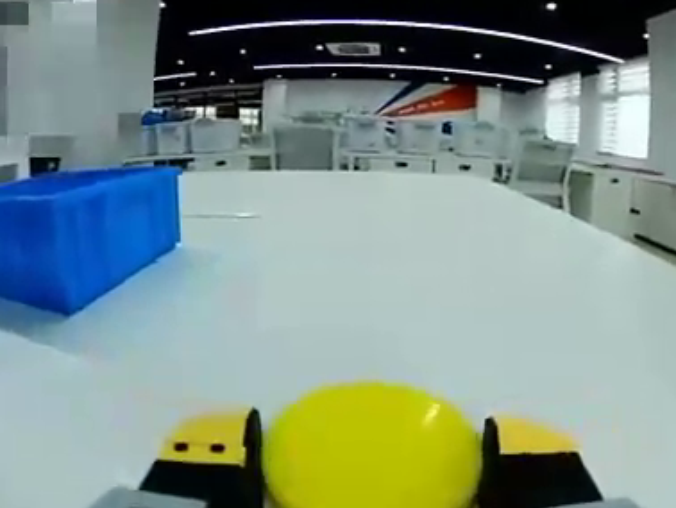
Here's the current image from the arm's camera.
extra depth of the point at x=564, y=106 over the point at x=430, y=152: 9.1 feet
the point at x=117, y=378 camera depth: 0.5 feet
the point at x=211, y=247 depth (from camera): 1.1 feet
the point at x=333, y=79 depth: 17.8 feet
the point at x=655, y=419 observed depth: 0.3 feet
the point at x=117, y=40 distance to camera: 8.0 feet
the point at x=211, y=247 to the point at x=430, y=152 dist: 7.2 feet
